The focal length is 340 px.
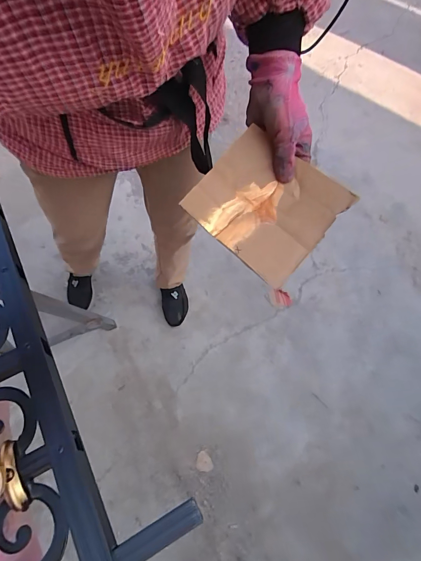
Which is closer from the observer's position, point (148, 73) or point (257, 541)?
point (148, 73)

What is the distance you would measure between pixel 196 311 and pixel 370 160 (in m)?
1.10

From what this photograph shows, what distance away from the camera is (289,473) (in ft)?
3.07

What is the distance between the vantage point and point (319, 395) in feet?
3.32

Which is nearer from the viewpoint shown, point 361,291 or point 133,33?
point 133,33

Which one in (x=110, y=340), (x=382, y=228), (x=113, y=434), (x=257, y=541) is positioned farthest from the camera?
(x=382, y=228)

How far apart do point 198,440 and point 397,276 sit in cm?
86.7

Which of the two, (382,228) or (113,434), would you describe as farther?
(382,228)

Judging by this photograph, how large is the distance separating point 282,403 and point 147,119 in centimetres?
86.4

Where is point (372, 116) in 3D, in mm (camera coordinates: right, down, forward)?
(753, -760, 1569)

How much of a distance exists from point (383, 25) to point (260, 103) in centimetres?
196.7

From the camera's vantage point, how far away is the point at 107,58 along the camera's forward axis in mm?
267

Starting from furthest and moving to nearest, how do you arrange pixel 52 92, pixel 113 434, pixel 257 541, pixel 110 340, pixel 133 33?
pixel 110 340 → pixel 113 434 → pixel 257 541 → pixel 52 92 → pixel 133 33

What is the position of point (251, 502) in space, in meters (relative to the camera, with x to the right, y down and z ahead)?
(0.111, 0.595, 0.904)

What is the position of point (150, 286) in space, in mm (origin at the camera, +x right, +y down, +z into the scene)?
(-208, 22, 1173)

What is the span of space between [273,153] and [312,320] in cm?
82.3

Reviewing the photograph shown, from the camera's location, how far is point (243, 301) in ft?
3.75

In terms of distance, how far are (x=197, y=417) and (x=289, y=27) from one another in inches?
37.04

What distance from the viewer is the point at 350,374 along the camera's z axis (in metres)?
1.04

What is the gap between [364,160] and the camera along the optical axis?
1.56 metres

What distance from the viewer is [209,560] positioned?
0.85 m

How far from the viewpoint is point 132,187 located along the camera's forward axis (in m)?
1.34

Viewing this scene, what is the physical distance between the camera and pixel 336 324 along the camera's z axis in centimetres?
111.5
